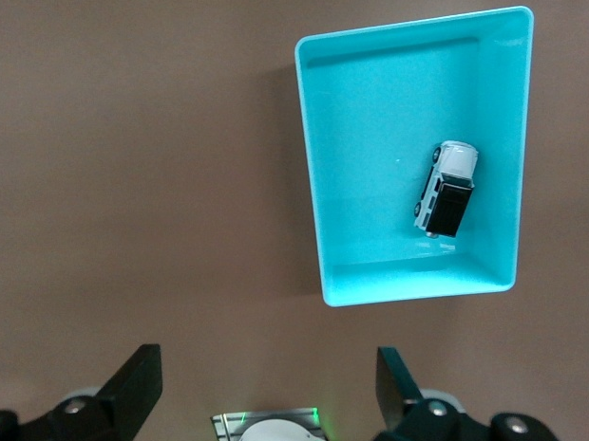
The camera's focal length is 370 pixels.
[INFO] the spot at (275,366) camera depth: 63.3 cm
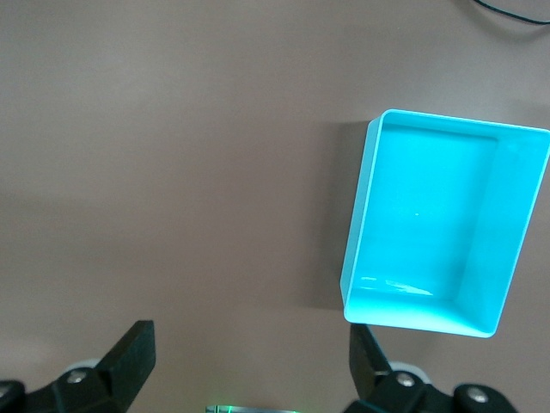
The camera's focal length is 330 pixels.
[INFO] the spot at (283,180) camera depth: 56.9 cm
